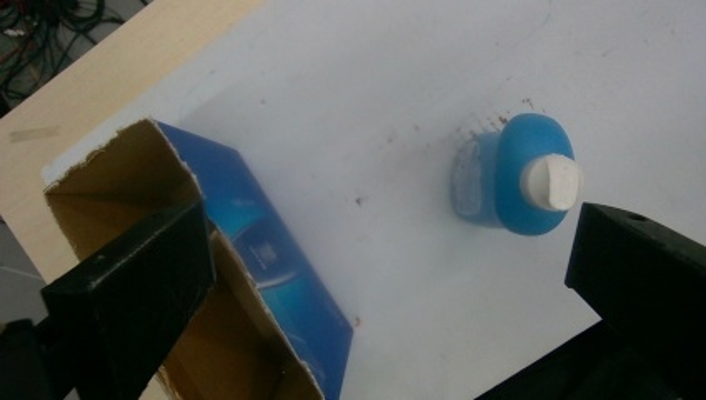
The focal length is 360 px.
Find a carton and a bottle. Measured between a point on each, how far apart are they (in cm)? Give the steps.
Carton: at (260, 349), depth ≈ 39.7 cm
Bottle: at (518, 175), depth ≈ 22.5 cm
Offset across the image ≈ 27.2 cm
Depth offset = 39.7 − 22.5 = 17.2 cm
Distance = √(offset across the image² + depth offset²) = √(27.2² + 17.2²) = 32.2 cm
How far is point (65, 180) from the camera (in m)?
0.259
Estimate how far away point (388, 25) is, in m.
0.397
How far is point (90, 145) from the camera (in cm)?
42.7
